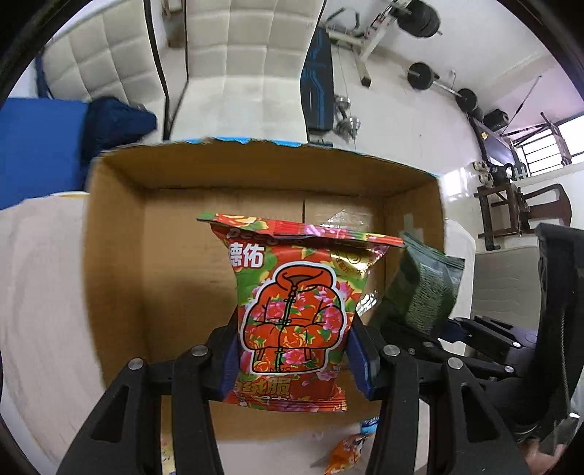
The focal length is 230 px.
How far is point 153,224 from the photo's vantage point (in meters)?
0.21

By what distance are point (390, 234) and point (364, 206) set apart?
5.0 centimetres

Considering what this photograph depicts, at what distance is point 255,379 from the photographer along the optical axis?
0.300 feet

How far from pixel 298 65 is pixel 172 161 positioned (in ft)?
2.19

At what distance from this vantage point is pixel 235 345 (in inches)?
3.36

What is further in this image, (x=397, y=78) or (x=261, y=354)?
(x=397, y=78)

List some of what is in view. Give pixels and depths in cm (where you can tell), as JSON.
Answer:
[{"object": "red floral snack bag", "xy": [292, 311], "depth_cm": 9.1}, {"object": "pale cloth", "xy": [43, 292]}, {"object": "open cardboard box", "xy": [116, 256], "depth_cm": 15.9}, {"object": "green pouch", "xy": [423, 289]}]

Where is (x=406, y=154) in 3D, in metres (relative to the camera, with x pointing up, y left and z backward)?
(0.602, -0.713, -1.210)

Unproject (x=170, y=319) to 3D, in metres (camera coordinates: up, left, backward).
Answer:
(-0.079, 0.139, -0.213)

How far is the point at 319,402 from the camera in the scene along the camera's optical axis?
9.5 centimetres

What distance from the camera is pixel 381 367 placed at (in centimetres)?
7.1

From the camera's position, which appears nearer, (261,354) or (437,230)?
(261,354)

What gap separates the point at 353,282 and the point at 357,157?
0.370 feet

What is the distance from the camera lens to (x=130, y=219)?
0.599ft

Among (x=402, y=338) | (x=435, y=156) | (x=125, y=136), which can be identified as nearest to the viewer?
(x=402, y=338)

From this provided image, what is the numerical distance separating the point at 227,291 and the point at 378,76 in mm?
1860

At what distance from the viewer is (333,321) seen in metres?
0.09

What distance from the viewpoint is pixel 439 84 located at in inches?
54.69
